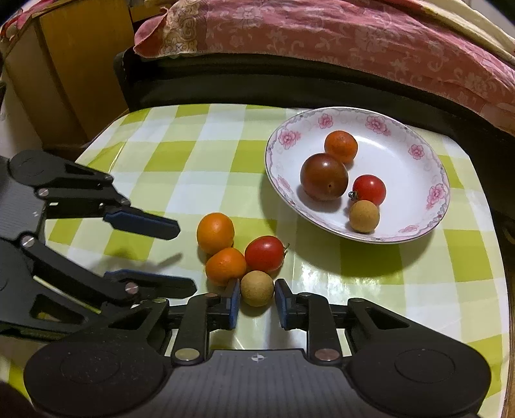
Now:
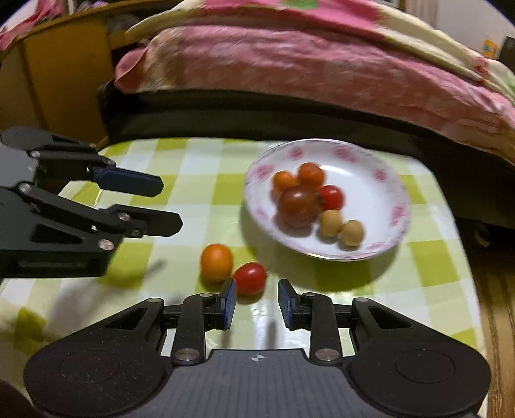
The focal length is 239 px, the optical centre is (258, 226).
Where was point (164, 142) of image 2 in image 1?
[184, 108]
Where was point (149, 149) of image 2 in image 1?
[168, 115]
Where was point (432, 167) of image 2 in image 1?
[469, 151]
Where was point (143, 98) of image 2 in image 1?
[162, 64]
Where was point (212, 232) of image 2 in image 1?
[229, 201]
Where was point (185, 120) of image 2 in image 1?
[207, 86]
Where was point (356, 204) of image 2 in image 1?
[391, 181]
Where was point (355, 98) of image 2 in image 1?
[390, 67]
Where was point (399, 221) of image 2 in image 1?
[436, 204]
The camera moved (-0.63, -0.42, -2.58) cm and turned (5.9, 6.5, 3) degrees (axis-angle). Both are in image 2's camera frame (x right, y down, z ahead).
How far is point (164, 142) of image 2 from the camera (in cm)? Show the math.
In image 1: (184, 108)
Lens distortion: too large to triangulate
Depth ≈ 34.9 cm
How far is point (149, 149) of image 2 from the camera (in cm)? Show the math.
In image 1: (168, 115)
Lens distortion: too large to triangulate
Depth ≈ 34.3 cm
